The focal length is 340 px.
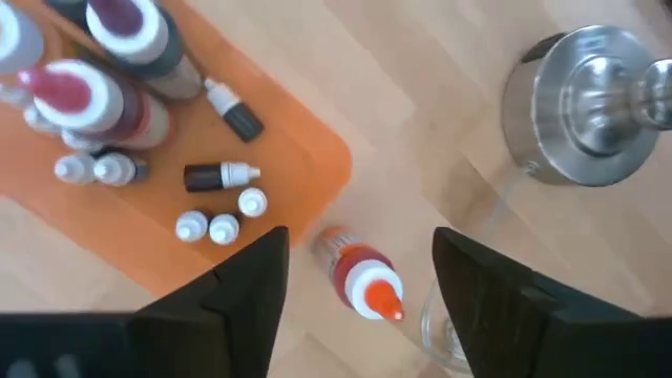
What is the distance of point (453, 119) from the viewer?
0.281 m

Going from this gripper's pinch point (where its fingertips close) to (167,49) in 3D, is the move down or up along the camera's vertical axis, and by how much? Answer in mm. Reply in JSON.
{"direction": "up", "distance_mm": 83}

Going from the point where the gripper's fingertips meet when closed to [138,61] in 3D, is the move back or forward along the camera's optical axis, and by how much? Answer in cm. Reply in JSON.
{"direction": "forward", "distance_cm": 3.9}

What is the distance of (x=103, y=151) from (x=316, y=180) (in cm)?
13.9

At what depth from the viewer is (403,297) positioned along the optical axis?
0.278 metres

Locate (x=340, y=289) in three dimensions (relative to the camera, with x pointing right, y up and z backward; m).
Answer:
(0.003, -0.053, -0.184)

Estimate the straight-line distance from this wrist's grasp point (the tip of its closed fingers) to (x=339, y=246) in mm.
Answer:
106

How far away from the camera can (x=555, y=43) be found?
0.860 feet

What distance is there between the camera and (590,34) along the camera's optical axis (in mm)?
268

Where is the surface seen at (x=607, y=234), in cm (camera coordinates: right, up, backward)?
(26.2, -4.3, -32.5)

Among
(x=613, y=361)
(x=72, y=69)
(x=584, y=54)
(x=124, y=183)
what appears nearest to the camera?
(x=613, y=361)

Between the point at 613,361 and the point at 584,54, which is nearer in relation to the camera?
the point at 613,361

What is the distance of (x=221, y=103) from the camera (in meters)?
0.224

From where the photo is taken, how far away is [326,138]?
0.256 metres

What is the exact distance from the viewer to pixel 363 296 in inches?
6.59

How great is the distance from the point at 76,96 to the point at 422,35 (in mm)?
238

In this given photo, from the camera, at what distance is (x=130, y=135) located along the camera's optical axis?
16.6cm

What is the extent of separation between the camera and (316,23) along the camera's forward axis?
0.252 meters

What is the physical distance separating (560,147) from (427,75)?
0.119m

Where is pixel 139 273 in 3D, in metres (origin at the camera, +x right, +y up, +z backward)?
(-0.135, -0.057, -0.231)

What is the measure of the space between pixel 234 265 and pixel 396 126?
0.217m

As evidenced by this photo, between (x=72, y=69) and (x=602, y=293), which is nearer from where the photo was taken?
(x=72, y=69)

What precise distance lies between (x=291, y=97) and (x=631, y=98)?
0.809ft

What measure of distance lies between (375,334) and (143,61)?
0.244m

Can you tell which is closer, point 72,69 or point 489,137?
point 72,69

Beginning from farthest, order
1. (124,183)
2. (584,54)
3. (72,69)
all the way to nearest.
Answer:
(584,54), (124,183), (72,69)

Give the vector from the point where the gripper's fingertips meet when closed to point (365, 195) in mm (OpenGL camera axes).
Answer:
(13, 14, -157)
